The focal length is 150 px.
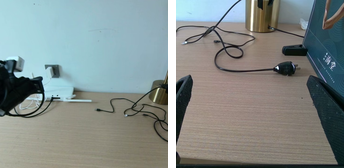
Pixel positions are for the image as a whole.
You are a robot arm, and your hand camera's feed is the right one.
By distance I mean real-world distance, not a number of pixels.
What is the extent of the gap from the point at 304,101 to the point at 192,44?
0.341 meters

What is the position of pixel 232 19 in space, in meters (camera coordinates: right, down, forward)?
(-0.109, -0.256, 0.589)

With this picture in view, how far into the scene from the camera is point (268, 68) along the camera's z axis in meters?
0.323

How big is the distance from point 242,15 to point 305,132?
0.509 meters

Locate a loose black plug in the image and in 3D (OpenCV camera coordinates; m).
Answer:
[285,67], at (0.050, -0.032, 0.315)

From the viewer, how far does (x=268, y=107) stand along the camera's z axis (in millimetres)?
254

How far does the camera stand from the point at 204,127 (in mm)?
208

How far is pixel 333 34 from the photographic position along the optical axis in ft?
0.947

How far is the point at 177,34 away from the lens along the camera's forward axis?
0.465 m

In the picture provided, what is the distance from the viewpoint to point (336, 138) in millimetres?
90

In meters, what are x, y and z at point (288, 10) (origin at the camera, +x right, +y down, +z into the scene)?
(0.103, -0.273, 0.580)

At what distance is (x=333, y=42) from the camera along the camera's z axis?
28.6 centimetres

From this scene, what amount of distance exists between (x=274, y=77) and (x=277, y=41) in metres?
0.189

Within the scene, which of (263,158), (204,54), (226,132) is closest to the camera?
(263,158)

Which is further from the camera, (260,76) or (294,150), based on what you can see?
(260,76)

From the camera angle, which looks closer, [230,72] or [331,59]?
[331,59]

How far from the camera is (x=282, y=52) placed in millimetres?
400

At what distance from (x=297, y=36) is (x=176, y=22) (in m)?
0.461
